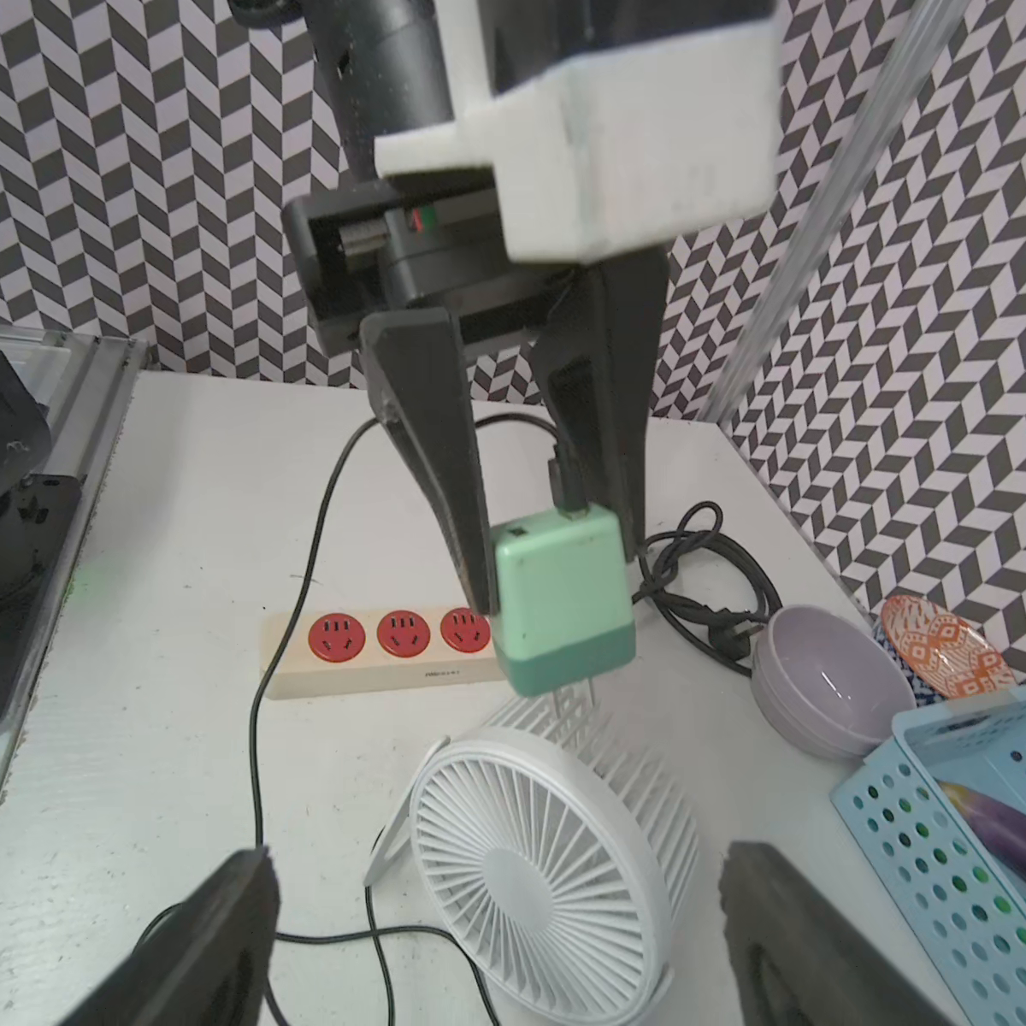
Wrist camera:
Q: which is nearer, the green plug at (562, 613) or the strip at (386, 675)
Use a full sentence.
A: Between the green plug at (562, 613) and the strip at (386, 675), the one closer to the camera is the green plug.
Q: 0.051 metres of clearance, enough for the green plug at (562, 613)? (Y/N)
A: Y
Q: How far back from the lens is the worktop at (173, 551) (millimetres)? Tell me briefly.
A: The worktop at (173, 551) sits 434 millimetres from the camera.
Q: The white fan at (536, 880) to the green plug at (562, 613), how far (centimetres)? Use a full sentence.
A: The actual distance between the white fan at (536, 880) and the green plug at (562, 613) is close to 14.2 centimetres.
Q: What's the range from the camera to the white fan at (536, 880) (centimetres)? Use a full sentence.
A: In this image, the depth of the white fan at (536, 880) is roughly 24.1 centimetres.
